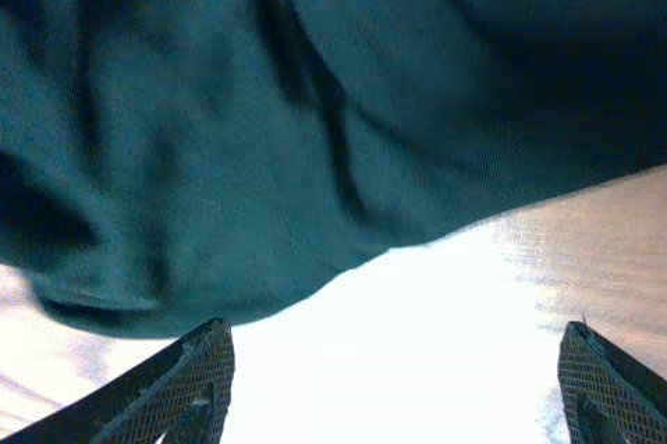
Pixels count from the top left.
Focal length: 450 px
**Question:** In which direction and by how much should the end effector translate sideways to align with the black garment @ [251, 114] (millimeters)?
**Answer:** Roughly 57 mm to the left.

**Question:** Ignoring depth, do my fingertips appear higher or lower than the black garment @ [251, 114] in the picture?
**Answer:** The fingertips are lower in the picture.

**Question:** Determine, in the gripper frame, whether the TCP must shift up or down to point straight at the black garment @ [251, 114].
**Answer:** It's up in the gripper's frame.

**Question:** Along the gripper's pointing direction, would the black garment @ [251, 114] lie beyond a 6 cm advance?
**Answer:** Yes.

